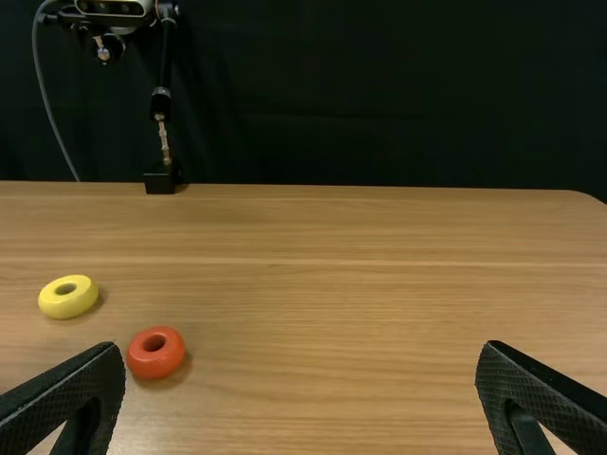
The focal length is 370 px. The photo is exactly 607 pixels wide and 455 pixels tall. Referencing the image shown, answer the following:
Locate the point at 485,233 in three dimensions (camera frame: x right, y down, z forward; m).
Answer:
(0.248, 0.006, 0.484)

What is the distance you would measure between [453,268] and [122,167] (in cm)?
64.0

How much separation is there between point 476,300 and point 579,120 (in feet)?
1.704

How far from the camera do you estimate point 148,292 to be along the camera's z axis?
0.373 meters

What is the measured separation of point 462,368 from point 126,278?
1.101 ft

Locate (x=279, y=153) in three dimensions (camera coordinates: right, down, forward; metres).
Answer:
(-0.035, -0.148, 0.718)

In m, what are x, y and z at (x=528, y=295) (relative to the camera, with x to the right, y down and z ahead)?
(0.237, 0.068, 0.374)

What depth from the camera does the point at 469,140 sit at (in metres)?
0.688

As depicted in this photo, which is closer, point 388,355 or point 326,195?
point 388,355

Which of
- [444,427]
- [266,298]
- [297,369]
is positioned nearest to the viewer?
[444,427]

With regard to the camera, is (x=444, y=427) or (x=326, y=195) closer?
(x=444, y=427)

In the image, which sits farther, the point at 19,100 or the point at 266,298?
the point at 19,100

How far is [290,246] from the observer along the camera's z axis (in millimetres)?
453

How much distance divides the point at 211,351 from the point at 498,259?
1.115 feet

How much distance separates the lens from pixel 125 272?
1.317 ft

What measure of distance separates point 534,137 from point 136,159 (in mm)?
764

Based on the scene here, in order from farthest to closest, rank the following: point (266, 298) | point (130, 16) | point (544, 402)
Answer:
point (130, 16), point (266, 298), point (544, 402)

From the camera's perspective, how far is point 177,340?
289mm

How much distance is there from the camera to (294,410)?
0.849 feet

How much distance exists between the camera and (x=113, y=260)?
422 mm

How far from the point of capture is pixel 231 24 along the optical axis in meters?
0.615

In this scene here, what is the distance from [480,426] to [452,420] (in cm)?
1.8

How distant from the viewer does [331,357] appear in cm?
30.1
